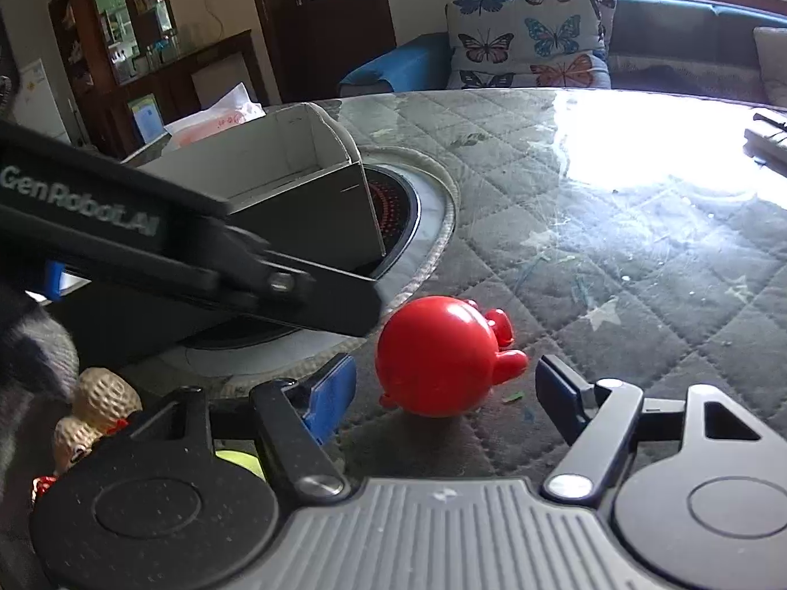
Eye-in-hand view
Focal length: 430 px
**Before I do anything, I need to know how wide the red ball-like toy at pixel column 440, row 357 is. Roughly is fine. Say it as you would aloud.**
Fifty-one millimetres.

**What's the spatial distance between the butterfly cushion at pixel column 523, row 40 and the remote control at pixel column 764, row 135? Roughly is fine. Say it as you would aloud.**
One thousand two hundred eighty-two millimetres.

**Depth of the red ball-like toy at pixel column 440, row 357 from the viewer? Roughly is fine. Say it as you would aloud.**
One hundred thirty-five millimetres.

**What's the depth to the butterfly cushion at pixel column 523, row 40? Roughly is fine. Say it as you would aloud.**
One thousand four hundred two millimetres.

